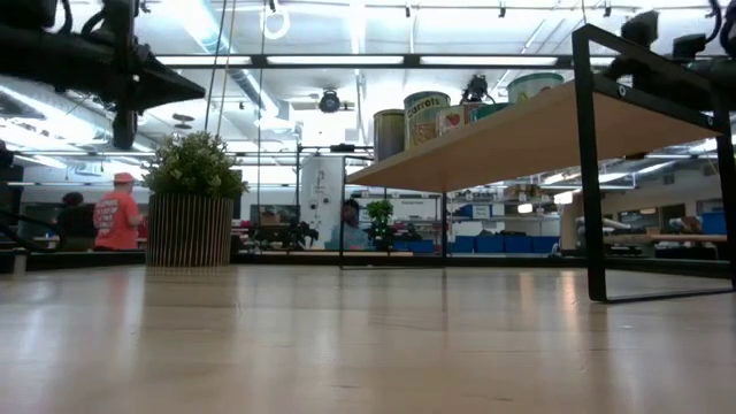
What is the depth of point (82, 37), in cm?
42.5
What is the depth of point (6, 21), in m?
0.38
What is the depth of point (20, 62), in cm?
38.2
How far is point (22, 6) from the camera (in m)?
0.39
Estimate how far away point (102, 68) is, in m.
0.41
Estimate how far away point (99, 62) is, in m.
0.40
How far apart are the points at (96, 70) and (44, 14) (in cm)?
8.7
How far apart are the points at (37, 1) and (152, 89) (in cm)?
12.7
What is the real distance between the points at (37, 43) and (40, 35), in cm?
1.1
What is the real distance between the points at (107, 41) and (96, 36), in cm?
1.2
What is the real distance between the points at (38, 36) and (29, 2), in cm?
4.1
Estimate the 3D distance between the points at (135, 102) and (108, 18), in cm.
9.5
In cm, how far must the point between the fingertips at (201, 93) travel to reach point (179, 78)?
2.9
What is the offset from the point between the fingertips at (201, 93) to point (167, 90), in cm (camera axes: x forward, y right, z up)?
-1.9, -3.4, -0.2
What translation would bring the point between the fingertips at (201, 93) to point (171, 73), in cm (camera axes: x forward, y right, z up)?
-2.0, -2.8, 1.9
